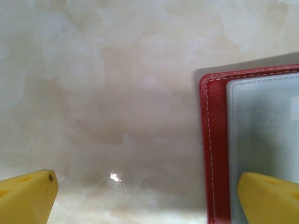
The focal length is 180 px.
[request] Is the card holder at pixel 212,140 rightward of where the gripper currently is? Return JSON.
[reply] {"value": true}
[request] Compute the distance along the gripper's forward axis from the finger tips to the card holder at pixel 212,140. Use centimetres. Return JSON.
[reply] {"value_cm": 1.2}
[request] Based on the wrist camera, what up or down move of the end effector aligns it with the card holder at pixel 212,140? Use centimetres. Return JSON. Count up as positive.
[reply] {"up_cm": 1.6}
